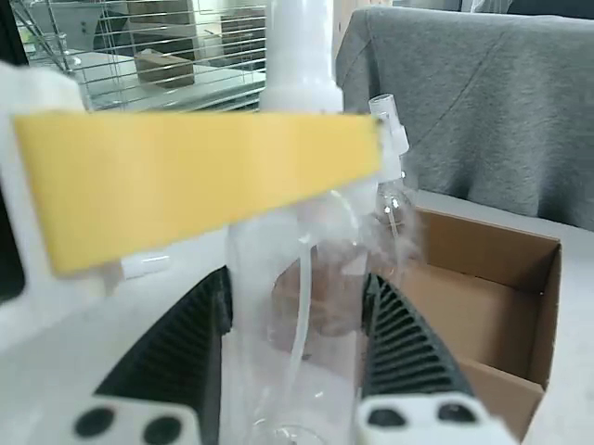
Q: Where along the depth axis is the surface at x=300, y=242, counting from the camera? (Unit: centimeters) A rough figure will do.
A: 12 centimeters
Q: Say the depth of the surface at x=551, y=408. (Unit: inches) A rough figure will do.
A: 10 inches
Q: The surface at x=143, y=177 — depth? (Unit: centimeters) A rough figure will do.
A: 7 centimeters
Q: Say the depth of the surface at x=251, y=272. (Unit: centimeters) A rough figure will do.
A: 12 centimeters
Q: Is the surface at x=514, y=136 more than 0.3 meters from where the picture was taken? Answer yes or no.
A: Yes
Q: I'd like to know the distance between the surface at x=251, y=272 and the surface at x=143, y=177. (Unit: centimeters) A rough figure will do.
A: 6 centimeters
